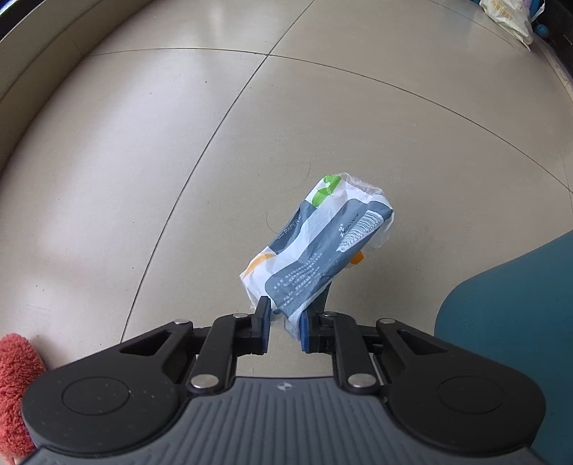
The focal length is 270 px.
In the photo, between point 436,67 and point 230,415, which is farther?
point 436,67

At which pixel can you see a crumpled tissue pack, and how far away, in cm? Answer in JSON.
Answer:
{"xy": [317, 237], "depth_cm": 13.4}

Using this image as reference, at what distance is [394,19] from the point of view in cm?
34.7

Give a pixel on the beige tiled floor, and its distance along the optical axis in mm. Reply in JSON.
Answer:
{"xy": [178, 142], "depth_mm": 265}

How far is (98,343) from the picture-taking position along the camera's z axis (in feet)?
0.69

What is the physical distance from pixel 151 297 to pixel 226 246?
85 mm

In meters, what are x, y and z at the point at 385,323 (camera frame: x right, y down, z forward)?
(0.038, 0.032, 0.093)

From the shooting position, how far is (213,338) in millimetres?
84

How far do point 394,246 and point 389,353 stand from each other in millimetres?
176

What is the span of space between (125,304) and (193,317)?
0.233ft

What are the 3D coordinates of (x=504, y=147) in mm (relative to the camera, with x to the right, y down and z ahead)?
(315, -129, 273)

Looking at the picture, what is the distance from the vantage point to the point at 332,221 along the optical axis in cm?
13.2

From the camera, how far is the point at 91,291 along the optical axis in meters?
0.22

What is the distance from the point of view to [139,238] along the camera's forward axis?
0.24 m

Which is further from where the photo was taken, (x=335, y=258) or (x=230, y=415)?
(x=335, y=258)

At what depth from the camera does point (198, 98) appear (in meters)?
0.28

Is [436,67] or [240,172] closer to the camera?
[240,172]

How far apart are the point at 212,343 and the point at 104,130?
330 mm

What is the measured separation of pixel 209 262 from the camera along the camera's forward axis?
0.762 feet
